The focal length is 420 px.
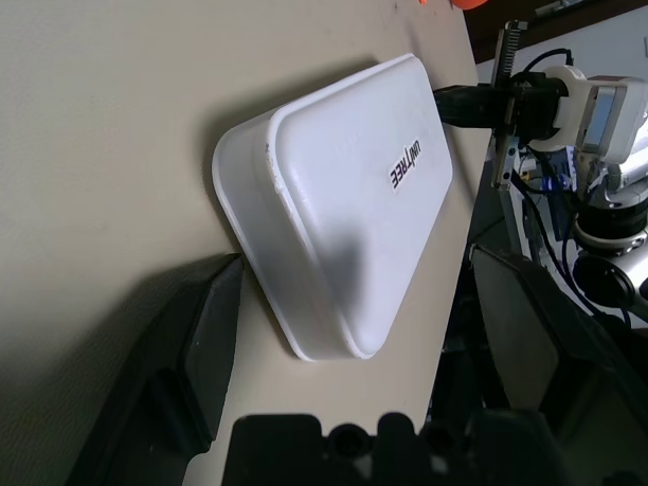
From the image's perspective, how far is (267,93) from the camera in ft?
0.605

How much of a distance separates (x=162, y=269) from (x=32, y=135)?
4.8cm

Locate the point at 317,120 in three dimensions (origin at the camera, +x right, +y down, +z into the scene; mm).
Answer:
(-2, -44, 151)

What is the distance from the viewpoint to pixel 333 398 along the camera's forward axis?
0.197m

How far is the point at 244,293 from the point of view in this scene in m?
0.156

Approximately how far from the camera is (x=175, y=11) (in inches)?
5.73

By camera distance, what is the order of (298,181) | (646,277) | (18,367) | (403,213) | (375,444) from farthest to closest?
(646,277) → (403,213) → (298,181) → (18,367) → (375,444)

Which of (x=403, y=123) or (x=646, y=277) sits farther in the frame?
(x=646, y=277)

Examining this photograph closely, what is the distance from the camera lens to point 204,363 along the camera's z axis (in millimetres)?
89

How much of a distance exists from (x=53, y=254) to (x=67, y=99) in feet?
0.136

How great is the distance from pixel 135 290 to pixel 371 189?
0.106 m

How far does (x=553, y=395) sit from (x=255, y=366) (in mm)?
105

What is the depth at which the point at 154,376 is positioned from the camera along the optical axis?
0.249 ft

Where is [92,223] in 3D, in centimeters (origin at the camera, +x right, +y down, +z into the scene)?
(-6.1, -0.5, 11.1)

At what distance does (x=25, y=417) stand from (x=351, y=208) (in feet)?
0.390

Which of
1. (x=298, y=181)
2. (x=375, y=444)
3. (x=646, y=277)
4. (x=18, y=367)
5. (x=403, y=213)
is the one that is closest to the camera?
(x=375, y=444)

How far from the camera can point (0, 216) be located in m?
0.093

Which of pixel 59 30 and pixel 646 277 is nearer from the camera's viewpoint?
pixel 59 30

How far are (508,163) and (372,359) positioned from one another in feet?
0.709

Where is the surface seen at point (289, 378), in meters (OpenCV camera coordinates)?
(-0.014, 0.056, 0.171)

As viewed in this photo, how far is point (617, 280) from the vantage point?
1.448 feet

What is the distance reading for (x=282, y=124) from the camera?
5.30 inches

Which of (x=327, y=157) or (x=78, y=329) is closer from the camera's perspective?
(x=78, y=329)
